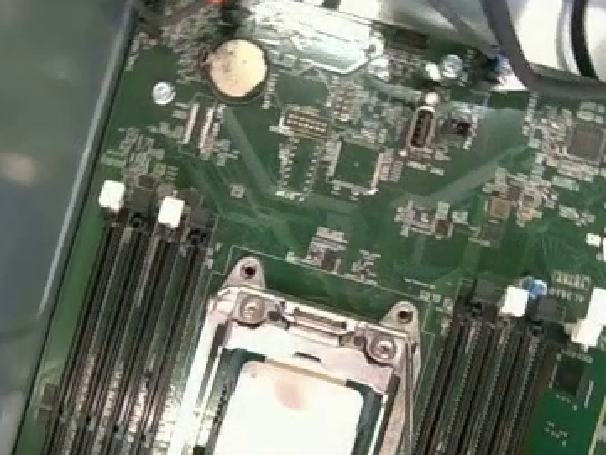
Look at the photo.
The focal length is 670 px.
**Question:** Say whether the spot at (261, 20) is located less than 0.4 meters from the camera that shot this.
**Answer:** Yes.

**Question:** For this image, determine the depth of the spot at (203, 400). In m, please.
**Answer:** 0.227 meters.

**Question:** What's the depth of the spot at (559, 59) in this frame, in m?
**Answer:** 0.252 meters.

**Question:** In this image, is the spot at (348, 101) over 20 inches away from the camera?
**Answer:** No.

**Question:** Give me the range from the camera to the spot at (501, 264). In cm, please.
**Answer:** 23.6 centimeters.

